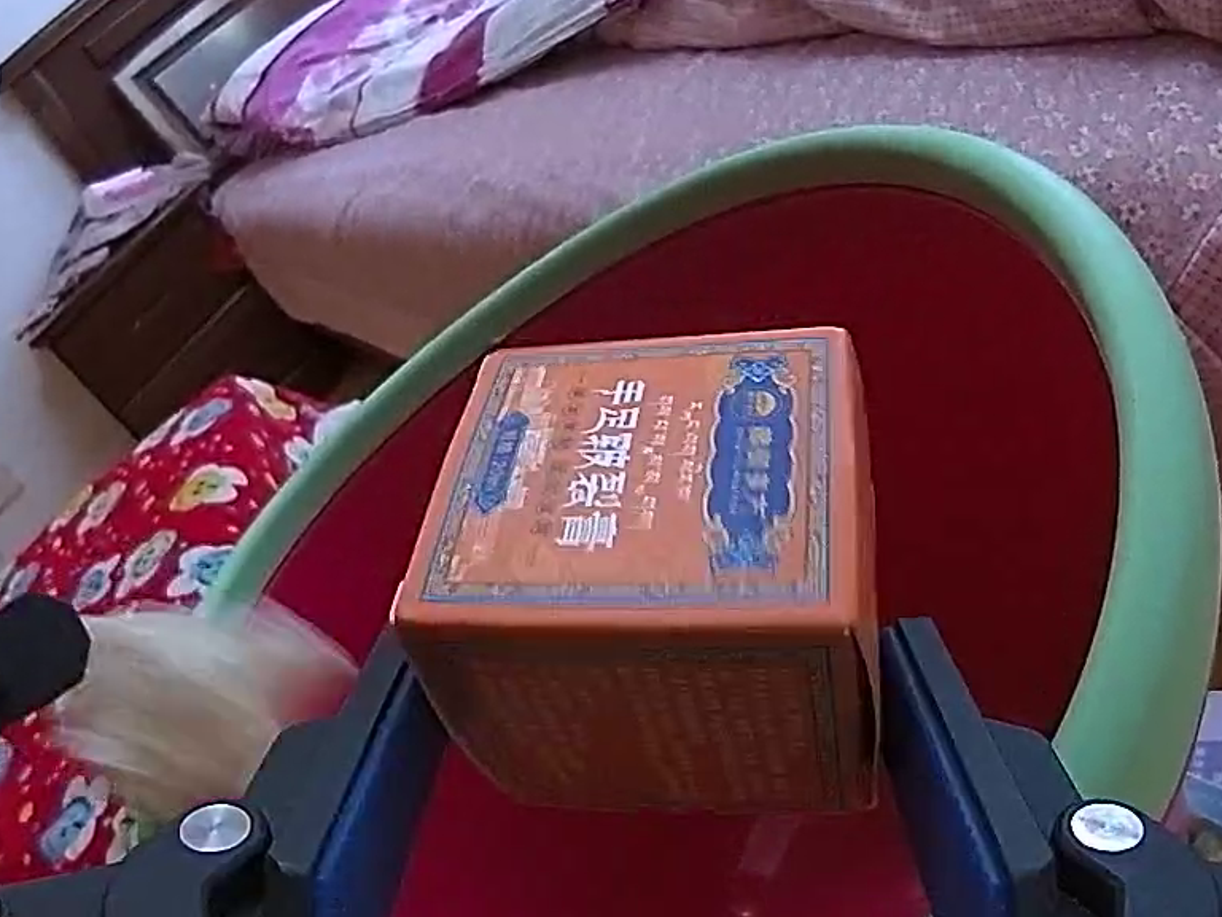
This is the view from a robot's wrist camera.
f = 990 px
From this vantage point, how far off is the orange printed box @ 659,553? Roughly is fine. around 4in
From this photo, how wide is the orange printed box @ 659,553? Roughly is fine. around 2in
